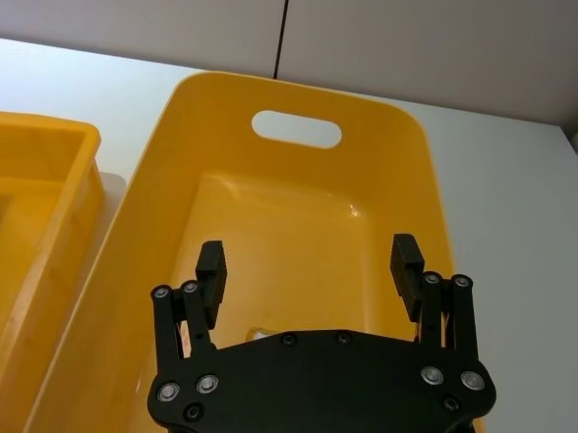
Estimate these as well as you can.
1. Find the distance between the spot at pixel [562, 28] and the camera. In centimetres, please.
I'd estimate 42.7 cm.
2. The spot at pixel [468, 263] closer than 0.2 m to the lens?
no
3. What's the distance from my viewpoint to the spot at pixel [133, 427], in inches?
Roughly 9.8 in from the viewpoint.
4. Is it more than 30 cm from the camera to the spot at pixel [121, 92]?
yes
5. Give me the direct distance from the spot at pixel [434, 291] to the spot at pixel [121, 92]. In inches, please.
Straight line: 16.7 in.
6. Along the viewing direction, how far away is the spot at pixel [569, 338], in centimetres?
The spot at pixel [569, 338] sits about 34.0 cm away.
